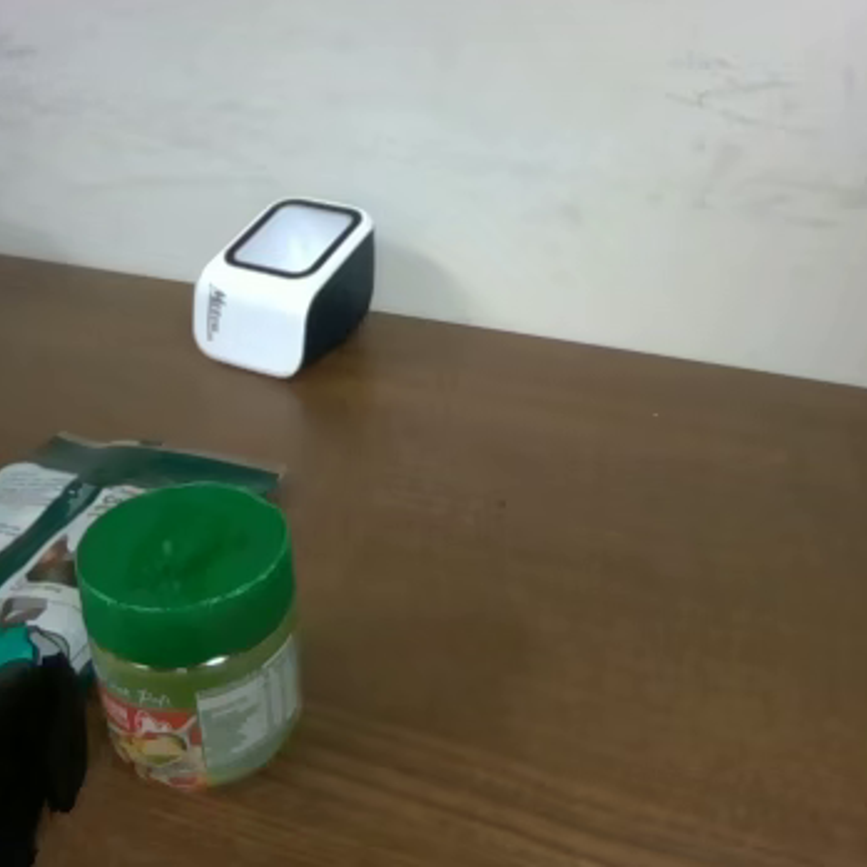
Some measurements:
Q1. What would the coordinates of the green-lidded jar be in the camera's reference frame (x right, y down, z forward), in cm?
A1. (-8.5, 4.5, 25.1)

